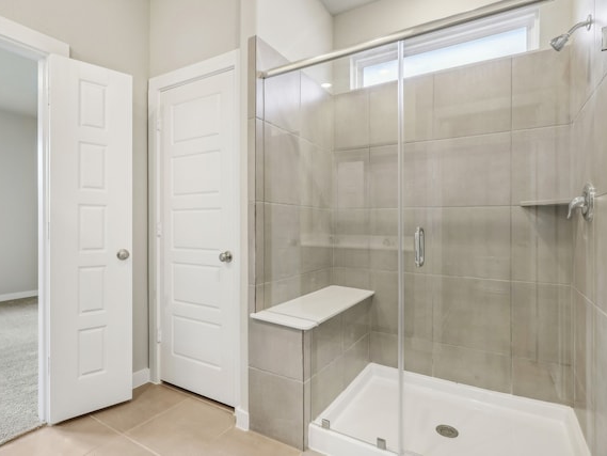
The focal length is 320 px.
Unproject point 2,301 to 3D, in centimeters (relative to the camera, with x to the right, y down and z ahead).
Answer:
(-431, 105, 474)

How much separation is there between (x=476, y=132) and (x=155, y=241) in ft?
7.39

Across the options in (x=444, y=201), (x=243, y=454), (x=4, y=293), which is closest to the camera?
(x=243, y=454)

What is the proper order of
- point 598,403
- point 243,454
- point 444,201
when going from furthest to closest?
point 444,201
point 243,454
point 598,403

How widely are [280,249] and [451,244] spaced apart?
1073 mm

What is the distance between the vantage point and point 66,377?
187cm

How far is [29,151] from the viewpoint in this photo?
507cm

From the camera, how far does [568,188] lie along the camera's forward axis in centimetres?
165

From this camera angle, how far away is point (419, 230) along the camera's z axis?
6.29ft

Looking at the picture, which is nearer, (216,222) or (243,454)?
(243,454)

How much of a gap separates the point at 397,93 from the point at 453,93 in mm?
358

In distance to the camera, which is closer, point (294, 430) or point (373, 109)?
point (294, 430)

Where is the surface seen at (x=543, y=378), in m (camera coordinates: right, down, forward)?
(1.36, 0.85, 1.79)

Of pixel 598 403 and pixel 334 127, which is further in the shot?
pixel 334 127

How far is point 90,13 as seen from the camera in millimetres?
2045

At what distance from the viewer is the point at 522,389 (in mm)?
1839

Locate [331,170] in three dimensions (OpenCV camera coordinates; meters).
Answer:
(0.20, -0.41, 2.30)

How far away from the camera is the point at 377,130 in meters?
2.16

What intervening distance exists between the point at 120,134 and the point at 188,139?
40 cm

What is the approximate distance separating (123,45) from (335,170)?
1671 millimetres

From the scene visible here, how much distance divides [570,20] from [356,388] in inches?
91.7

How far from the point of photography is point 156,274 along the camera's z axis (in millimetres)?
2336

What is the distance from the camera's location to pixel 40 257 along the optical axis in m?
1.88
